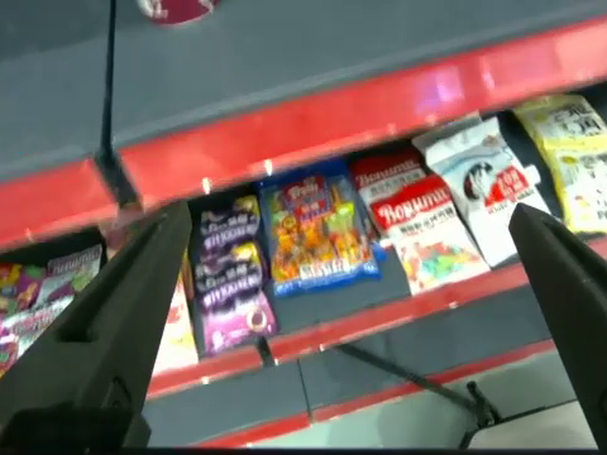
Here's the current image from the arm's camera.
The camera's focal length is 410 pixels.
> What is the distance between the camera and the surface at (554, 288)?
10.0 cm
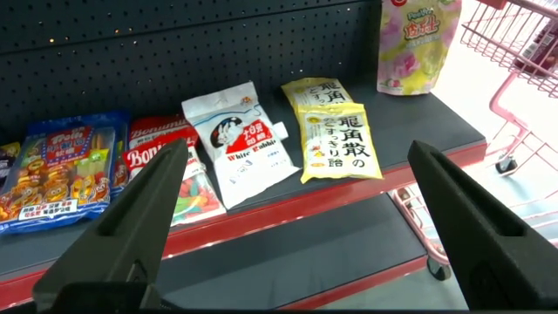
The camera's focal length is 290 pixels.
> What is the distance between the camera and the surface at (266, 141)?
49.1 cm
